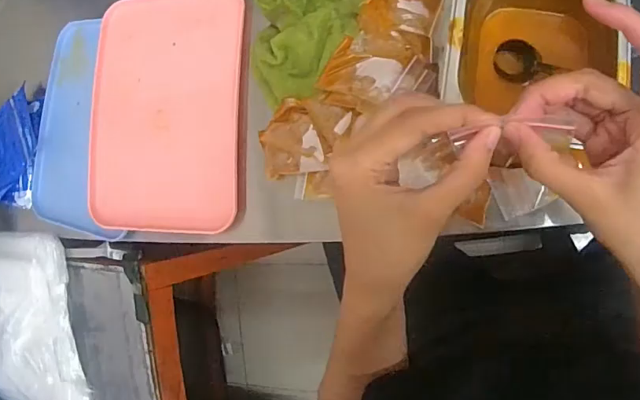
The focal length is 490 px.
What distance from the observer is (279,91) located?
52.0cm

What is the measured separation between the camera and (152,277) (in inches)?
25.64

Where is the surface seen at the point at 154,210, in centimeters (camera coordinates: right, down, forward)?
(-20.6, 1.7, 57.7)

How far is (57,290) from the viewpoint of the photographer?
2.225ft

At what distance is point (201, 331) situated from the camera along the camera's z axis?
134.9 cm

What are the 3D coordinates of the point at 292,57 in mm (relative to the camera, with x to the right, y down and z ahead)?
(-32, -151, 503)

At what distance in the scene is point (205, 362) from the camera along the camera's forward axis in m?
1.380

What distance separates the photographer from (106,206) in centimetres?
59.3

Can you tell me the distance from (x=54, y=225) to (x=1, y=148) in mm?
171

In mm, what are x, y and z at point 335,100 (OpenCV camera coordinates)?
(15, -106, 508)

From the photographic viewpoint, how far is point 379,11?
488 mm

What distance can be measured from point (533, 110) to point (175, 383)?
0.633 meters

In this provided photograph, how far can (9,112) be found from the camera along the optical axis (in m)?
0.683

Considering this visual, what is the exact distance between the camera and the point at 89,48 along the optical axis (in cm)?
67.1
